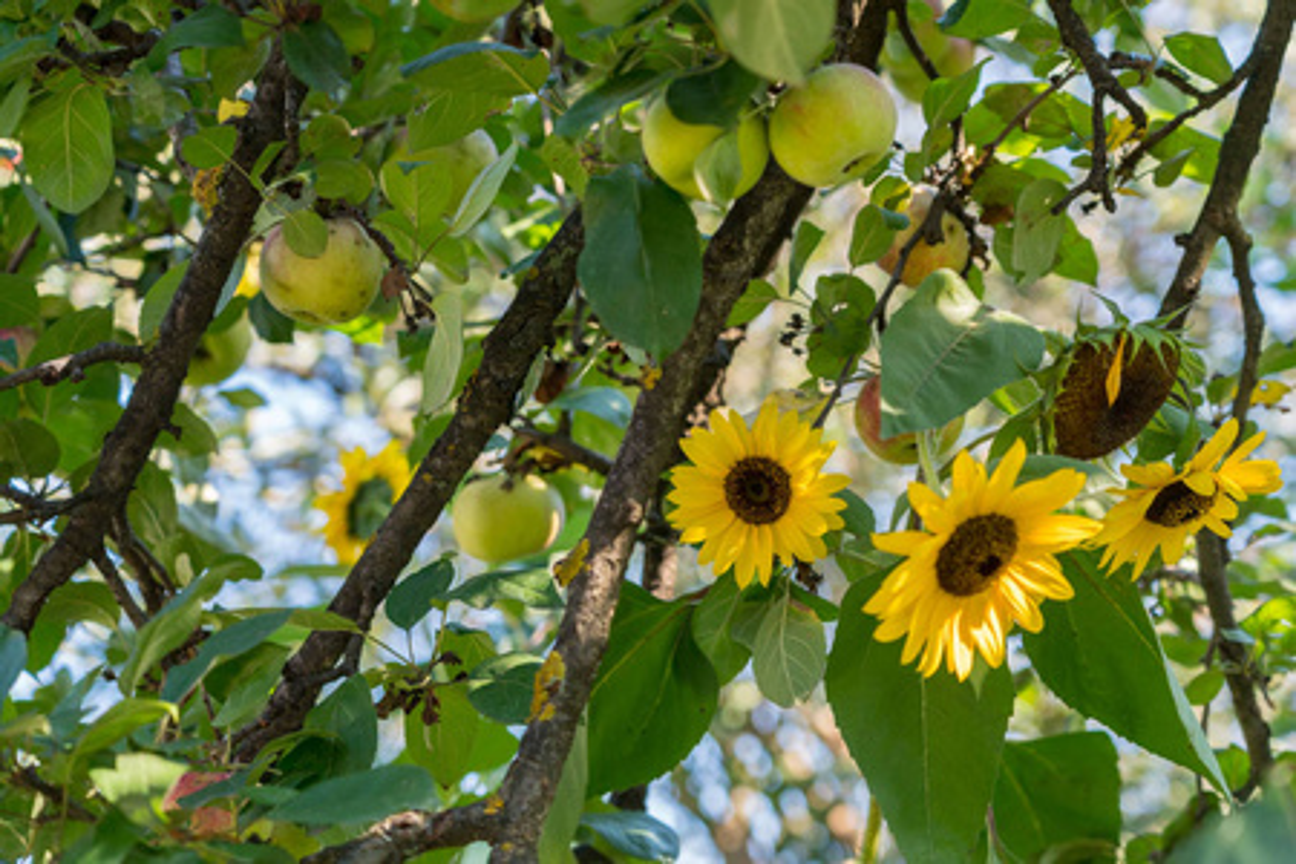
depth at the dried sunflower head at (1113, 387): 99.5 cm.
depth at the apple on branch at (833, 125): 93.0 cm.
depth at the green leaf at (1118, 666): 102.3 cm.
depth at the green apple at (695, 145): 91.1 cm.
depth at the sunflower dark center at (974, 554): 97.0 cm.
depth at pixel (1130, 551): 102.6 cm.
